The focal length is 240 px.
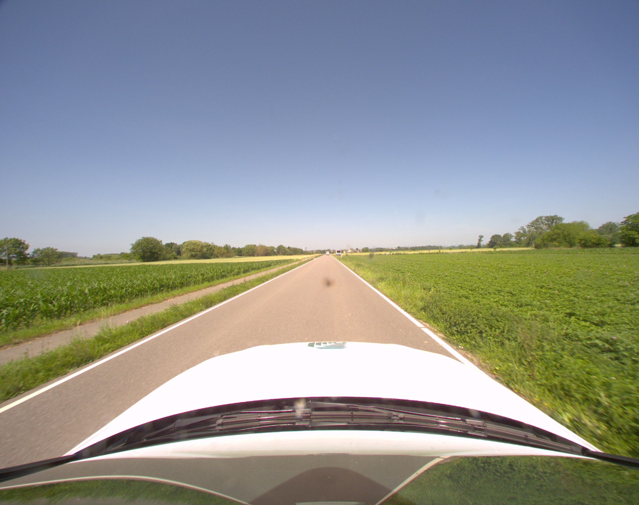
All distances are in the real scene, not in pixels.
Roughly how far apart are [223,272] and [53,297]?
13915 millimetres

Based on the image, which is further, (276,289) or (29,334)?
(276,289)

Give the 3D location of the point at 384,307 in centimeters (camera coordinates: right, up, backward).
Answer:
(166, -153, -650)

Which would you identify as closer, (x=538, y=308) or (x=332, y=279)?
(x=538, y=308)

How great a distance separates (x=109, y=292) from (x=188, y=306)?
19.3 ft

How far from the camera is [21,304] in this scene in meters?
7.69

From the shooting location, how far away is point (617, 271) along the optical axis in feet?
54.9

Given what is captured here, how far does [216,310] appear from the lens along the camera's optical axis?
7039 mm

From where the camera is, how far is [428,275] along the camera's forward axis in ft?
52.2

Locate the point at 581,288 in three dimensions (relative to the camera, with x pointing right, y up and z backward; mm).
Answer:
(10718, -1530, -9932)

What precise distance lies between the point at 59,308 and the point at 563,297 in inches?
648

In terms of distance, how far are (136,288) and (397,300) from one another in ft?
39.2

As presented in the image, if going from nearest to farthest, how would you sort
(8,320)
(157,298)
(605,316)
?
1. (605,316)
2. (8,320)
3. (157,298)

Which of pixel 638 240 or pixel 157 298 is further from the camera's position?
pixel 638 240

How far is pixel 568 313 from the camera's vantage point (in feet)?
19.5

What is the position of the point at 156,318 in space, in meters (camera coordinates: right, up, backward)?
(-4.21, -1.68, -6.02)

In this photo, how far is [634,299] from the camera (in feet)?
22.7

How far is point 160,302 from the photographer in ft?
35.7

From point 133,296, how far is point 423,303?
12.5 meters

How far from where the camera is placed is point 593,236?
79.1 m

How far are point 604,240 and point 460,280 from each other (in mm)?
103844

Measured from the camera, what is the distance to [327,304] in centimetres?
711

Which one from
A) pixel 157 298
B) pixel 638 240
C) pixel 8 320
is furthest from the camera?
pixel 638 240
